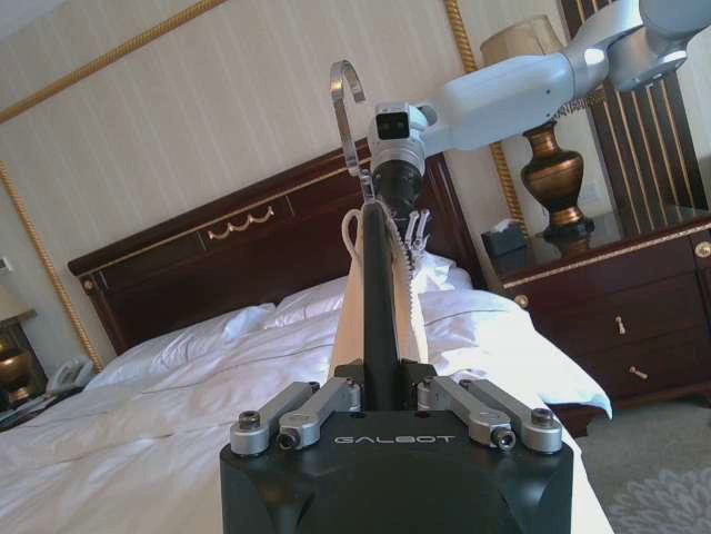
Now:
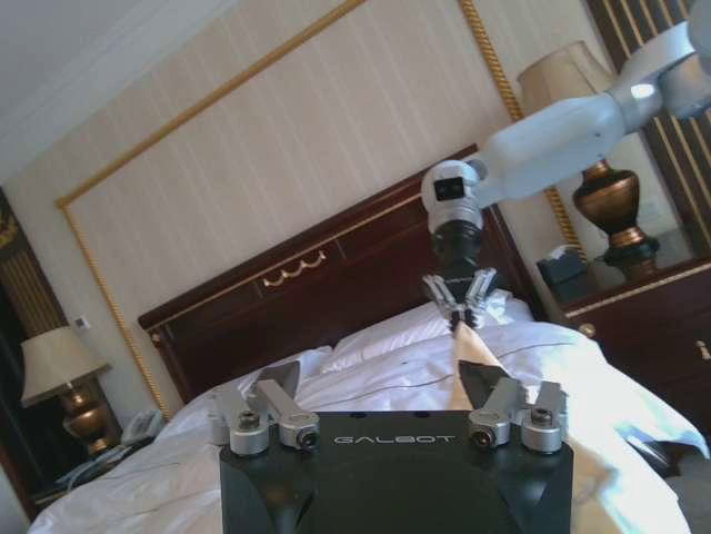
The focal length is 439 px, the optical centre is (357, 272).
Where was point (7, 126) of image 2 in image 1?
out of view
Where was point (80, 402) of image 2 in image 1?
[1, 348]
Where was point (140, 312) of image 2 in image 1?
[71, 256]
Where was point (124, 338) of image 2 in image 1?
[53, 284]
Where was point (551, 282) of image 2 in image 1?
[493, 253]
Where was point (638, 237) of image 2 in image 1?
[576, 217]
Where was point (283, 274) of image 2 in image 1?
[229, 227]
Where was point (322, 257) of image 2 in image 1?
[271, 213]
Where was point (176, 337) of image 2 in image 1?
[110, 285]
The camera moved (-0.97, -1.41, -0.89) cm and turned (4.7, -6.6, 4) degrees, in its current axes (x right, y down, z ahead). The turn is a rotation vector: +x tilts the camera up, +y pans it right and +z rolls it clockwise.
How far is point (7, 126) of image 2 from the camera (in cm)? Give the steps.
Same point in image 1: out of view, so can't triangulate
Estimated depth: about 248.3 cm
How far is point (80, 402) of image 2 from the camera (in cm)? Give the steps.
Same point in image 1: (1, 348)
Lens distortion: small
Corrected for the turn = (1, 348) rotated by (-4.7, 6.6, -4) degrees = (79, 400)
Parallax in y = 400 - 402 = -2 px, too small to triangulate
Estimated depth: about 237.5 cm
